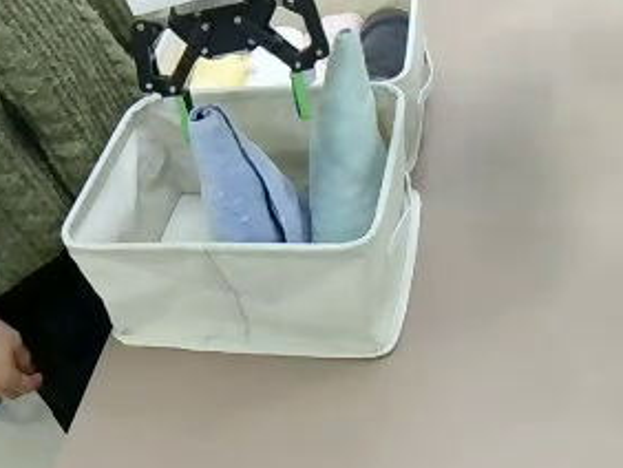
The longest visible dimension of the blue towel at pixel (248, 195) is 10.2 centimeters.
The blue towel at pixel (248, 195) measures 6.3 centimeters across.
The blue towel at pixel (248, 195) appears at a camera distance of 63.6 centimeters.
